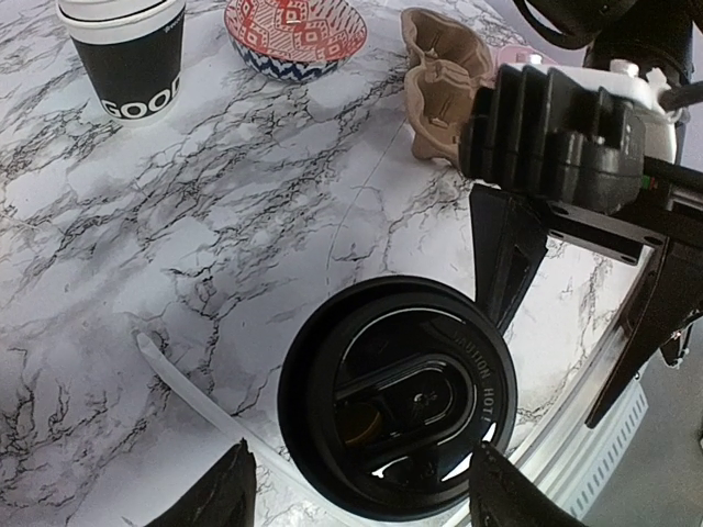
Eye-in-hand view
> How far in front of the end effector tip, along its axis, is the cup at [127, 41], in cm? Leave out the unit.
13.3
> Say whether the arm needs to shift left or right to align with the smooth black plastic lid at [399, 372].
right
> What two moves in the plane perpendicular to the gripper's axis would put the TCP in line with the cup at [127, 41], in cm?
13.3 to the left, 14.2 up
